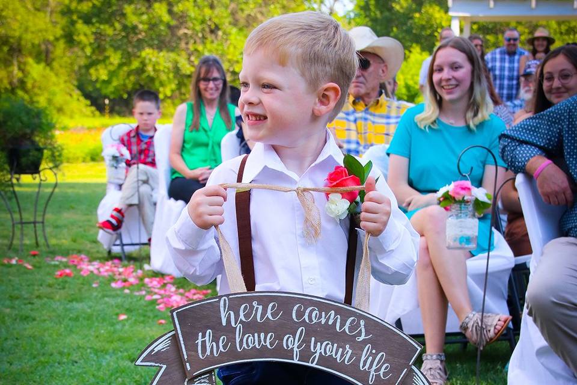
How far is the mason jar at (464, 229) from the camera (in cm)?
319.9
